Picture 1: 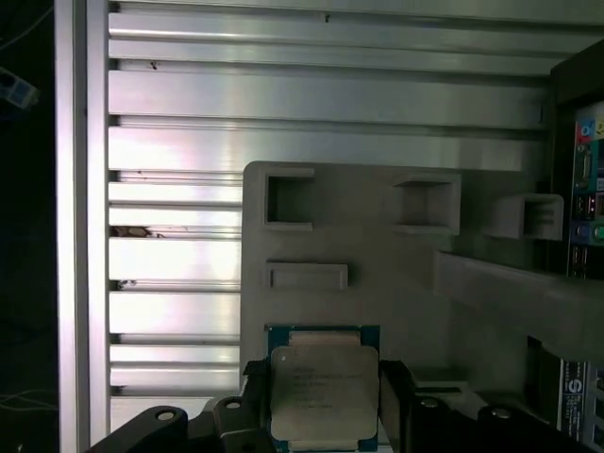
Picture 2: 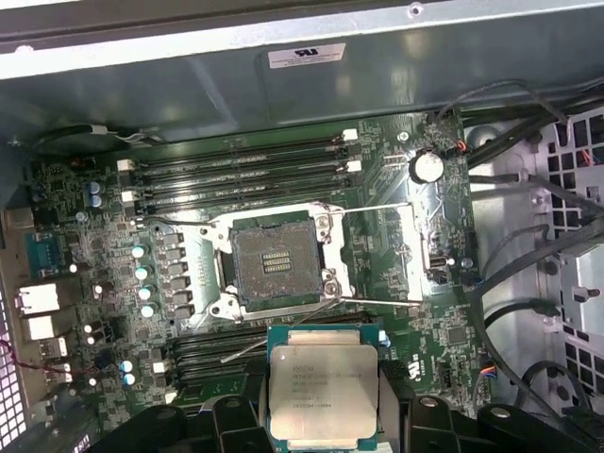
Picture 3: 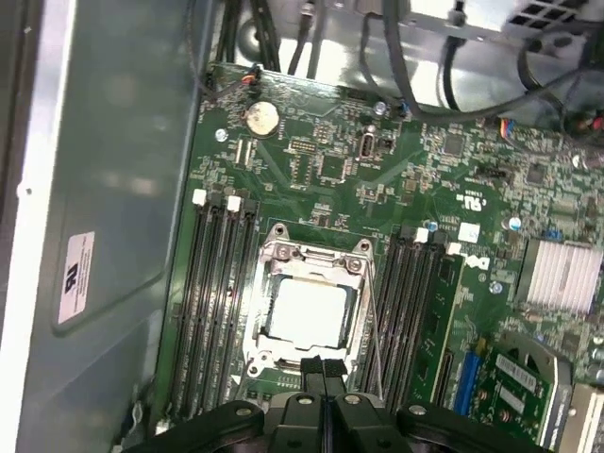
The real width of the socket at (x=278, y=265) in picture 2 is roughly 86 mm.
